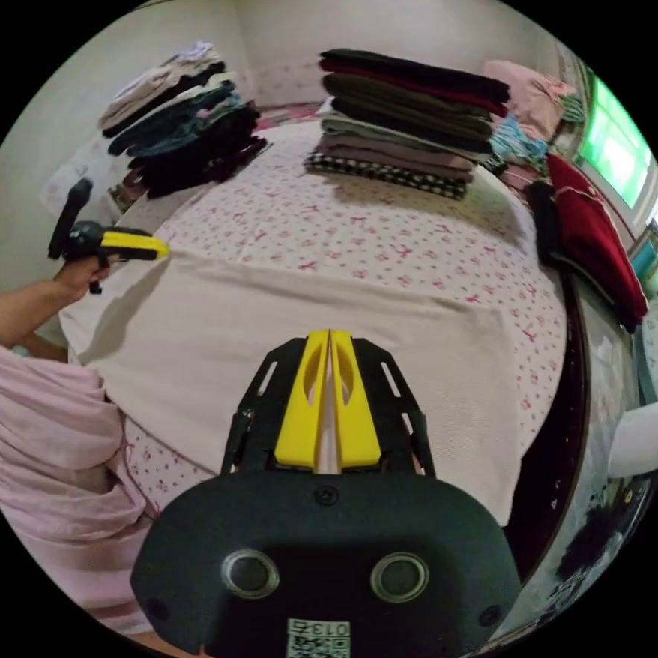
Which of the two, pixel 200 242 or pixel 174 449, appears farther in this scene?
pixel 200 242

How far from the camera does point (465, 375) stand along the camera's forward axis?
8.60 inches

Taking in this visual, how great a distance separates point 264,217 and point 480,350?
41.9cm

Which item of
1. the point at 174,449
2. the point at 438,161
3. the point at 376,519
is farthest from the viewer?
the point at 438,161

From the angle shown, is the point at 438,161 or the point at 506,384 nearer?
the point at 506,384

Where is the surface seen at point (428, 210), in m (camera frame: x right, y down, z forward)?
(0.195, -0.231, 0.351)

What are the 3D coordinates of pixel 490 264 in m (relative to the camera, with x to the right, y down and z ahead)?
(0.277, -0.111, 0.290)

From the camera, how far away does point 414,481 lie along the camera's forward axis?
45mm

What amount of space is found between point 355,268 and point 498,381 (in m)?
0.245

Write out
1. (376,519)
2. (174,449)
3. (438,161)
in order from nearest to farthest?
1. (376,519)
2. (174,449)
3. (438,161)

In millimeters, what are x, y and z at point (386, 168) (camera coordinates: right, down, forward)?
(129, -356, 380)

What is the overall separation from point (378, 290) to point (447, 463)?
0.226 metres

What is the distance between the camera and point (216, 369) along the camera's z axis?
0.779 feet

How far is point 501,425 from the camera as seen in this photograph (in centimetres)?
18.2

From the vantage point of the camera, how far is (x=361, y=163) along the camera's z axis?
0.389 meters

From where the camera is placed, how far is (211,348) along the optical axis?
9.75 inches

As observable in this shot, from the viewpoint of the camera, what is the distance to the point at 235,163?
0.456 meters

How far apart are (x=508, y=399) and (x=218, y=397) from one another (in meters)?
0.353

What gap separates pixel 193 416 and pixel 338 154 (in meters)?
0.563

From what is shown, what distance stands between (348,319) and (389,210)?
0.248m

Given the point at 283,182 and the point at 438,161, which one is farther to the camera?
the point at 283,182

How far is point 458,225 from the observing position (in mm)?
333

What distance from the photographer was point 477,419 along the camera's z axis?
0.195 m
